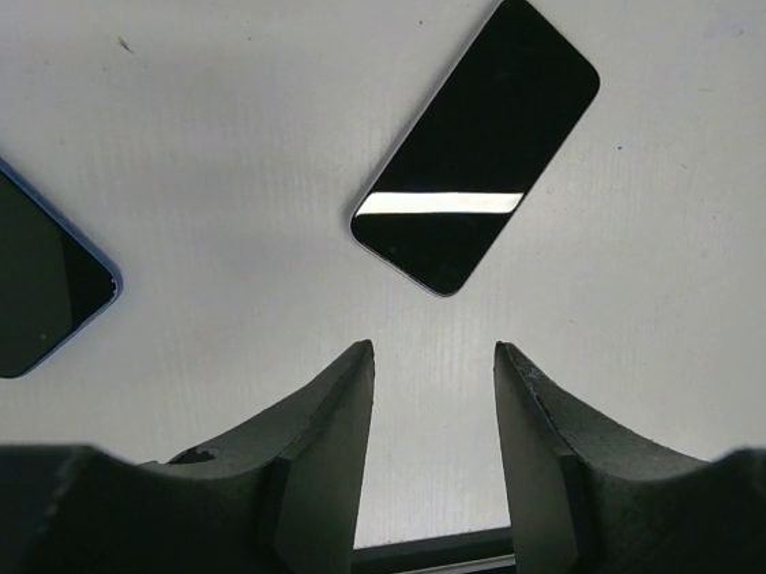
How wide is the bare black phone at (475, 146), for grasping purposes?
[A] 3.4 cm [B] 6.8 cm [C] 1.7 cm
[B]
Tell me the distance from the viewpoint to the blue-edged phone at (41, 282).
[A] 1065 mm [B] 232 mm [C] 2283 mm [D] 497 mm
[B]
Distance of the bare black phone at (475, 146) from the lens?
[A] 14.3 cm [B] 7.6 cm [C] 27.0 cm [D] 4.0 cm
[C]
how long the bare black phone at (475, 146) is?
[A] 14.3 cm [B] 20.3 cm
[A]
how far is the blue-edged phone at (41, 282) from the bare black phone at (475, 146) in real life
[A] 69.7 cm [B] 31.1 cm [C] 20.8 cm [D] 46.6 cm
[C]
